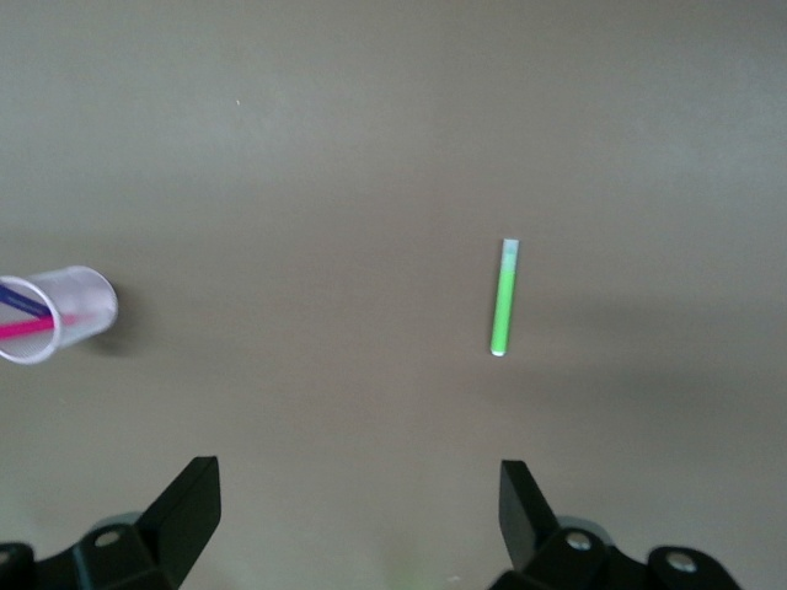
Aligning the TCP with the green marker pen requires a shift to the right.
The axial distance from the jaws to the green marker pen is 37 cm.
